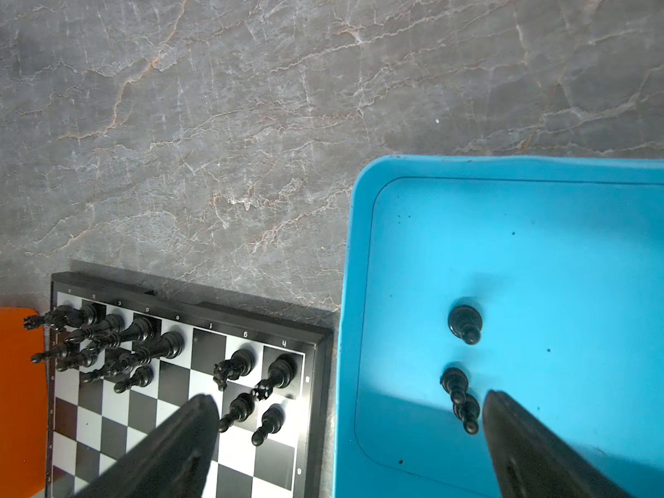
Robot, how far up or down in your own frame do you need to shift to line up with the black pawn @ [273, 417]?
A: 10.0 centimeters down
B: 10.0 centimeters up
A
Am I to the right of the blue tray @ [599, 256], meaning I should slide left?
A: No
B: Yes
A
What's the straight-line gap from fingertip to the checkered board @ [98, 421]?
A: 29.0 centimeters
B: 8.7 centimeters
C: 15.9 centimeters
A
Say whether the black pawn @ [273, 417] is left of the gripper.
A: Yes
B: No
A
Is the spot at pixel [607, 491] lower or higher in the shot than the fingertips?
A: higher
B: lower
B
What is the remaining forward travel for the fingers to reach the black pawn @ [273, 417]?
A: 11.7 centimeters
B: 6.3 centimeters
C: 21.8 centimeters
B
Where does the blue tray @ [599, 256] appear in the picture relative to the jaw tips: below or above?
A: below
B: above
B
